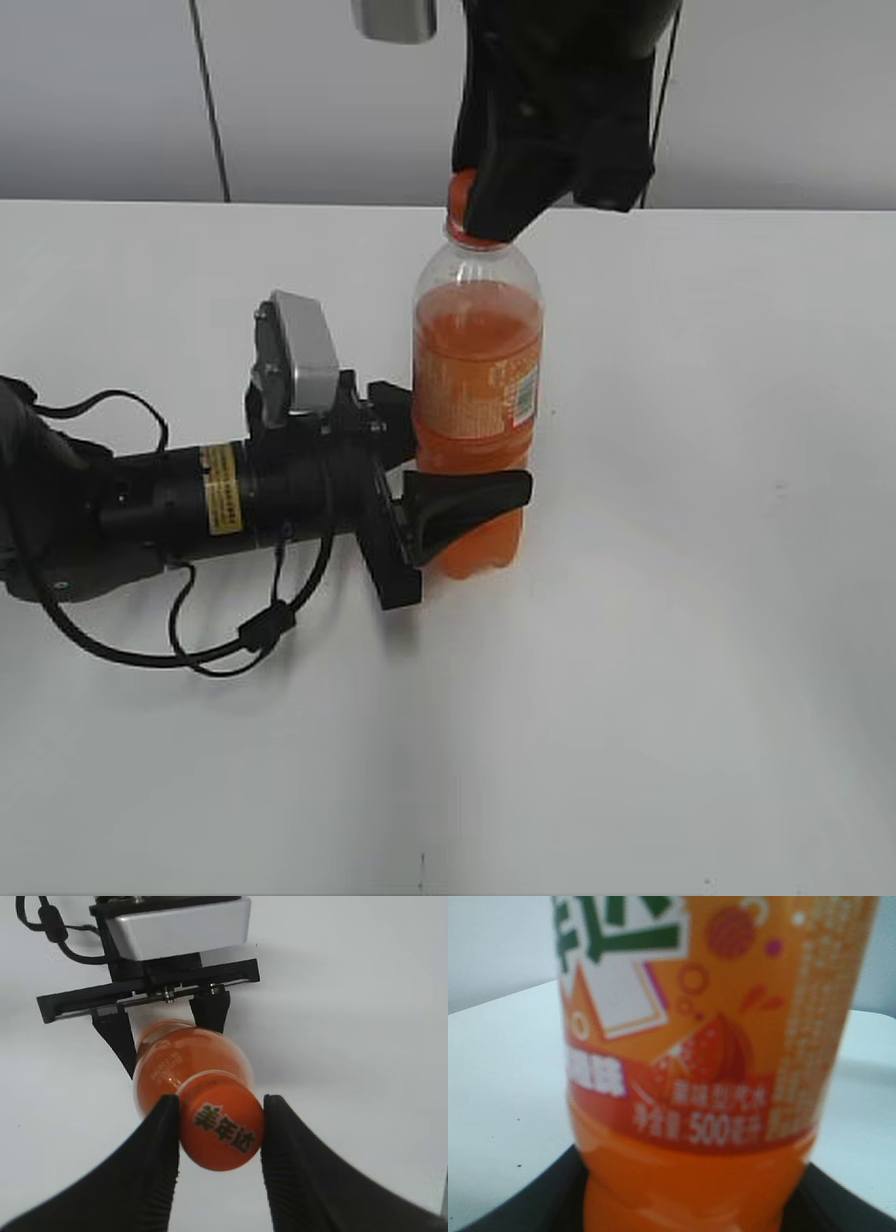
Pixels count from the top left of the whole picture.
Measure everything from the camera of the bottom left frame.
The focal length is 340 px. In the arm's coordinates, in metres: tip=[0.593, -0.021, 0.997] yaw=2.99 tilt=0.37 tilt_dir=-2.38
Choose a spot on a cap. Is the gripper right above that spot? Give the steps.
Cap: at (220, 1127)
Where the gripper would land: (222, 1123)
Offset right in the picture ~ -0.004 m
Offset up in the picture ~ 0.004 m
Picture right, in the arm's axes = (cos(yaw), sin(yaw)) = (cos(2.99), sin(2.99)) = (-0.989, 0.151)
Picture up, in the arm's axes = (-sin(yaw), cos(yaw)) = (-0.151, -0.989)
Move = offset right * picture right + offset up * picture up = -0.004 * (-0.989, 0.151) + 0.004 * (-0.151, -0.989) = (0.003, -0.005) m
Target = tip + move = (0.593, -0.021) + (0.003, -0.005) = (0.596, -0.026) m
Distance to move = sqrt(0.003**2 + (-0.005)**2) = 0.006 m
Lined up (within 0.02 m)? 0.006 < 0.02, so yes
